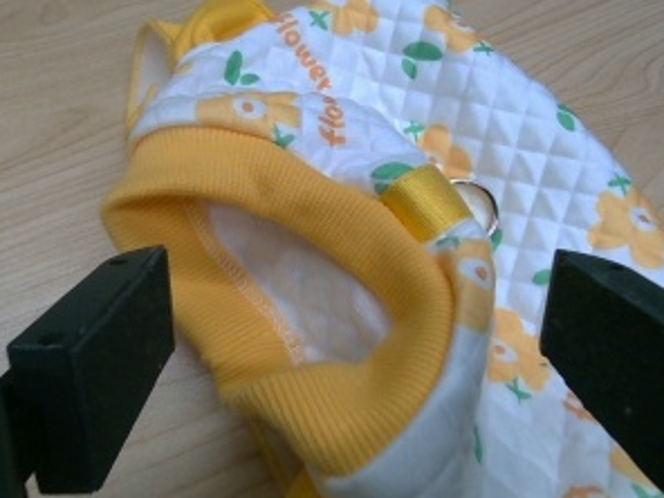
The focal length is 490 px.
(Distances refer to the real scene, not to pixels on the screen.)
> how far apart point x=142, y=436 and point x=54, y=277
5.8 cm
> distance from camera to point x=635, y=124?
22.3 cm
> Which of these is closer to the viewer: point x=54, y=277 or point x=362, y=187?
Point x=362, y=187
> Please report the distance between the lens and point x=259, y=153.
12.9 cm
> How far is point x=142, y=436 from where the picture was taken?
13.5 cm
